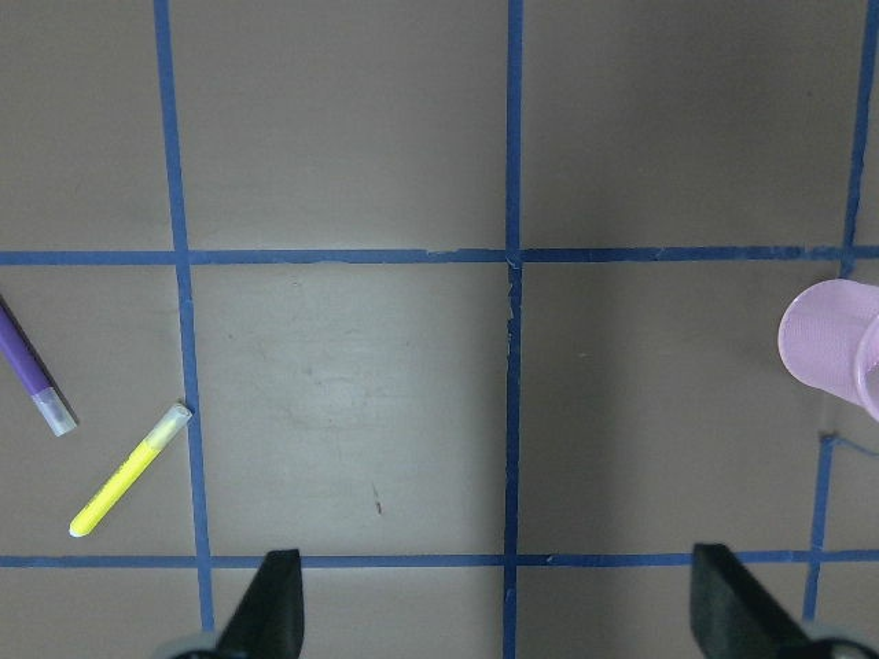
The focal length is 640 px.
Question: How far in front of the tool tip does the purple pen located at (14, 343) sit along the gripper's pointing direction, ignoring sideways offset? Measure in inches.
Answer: 12.1

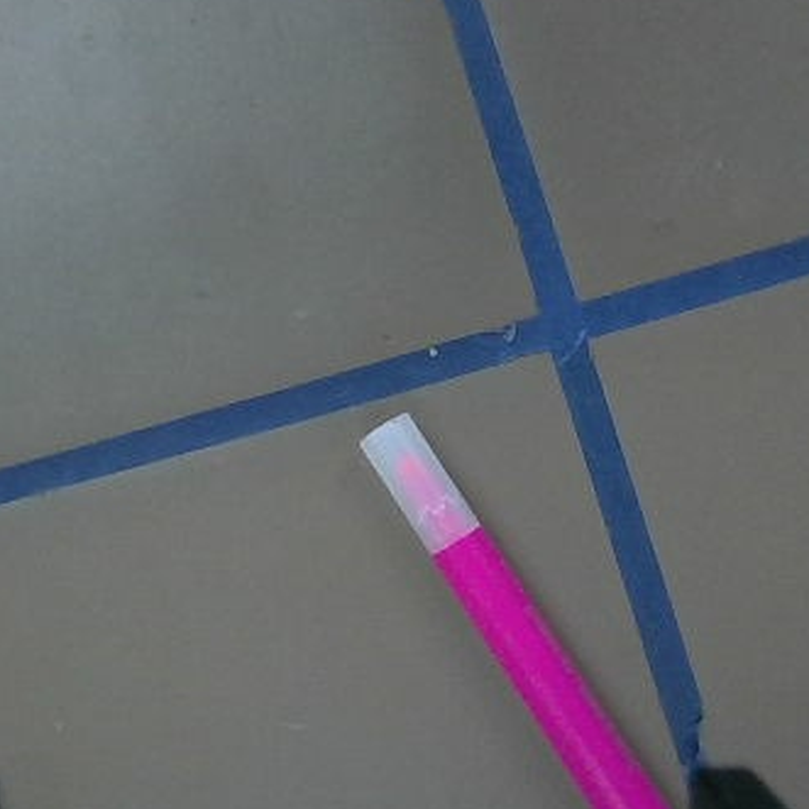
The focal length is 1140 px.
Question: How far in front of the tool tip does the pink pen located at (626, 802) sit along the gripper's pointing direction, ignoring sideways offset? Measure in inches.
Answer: 4.4

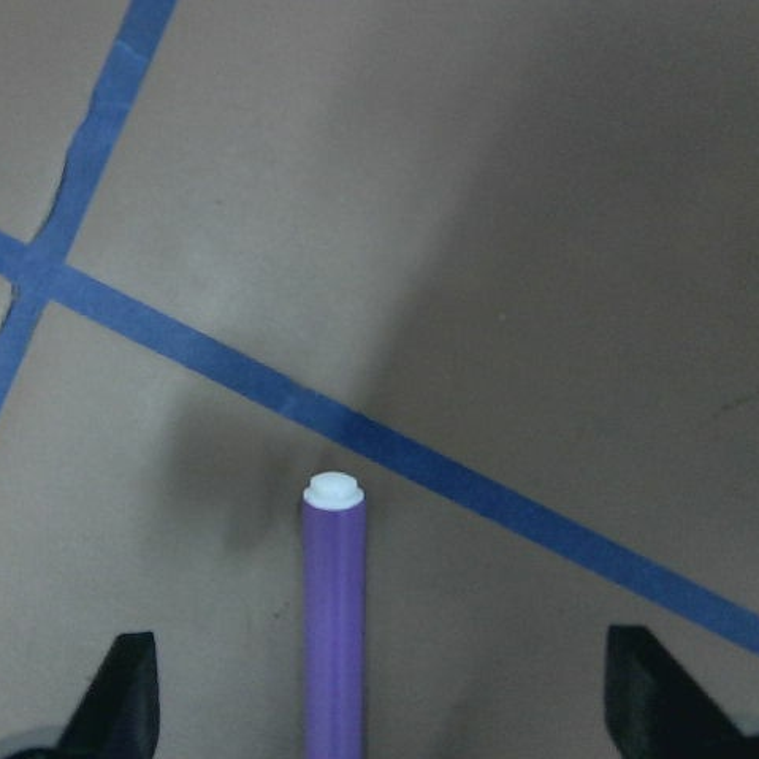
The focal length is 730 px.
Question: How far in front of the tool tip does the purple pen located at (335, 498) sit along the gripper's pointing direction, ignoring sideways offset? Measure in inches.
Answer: 1.1

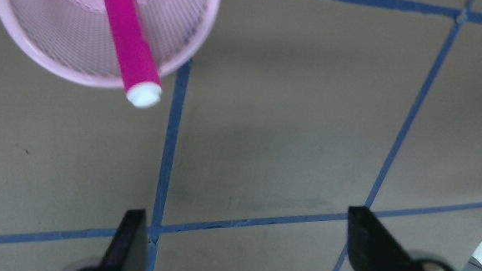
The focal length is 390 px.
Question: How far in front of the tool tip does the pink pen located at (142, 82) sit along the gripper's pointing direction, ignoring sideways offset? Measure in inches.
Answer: 0.3

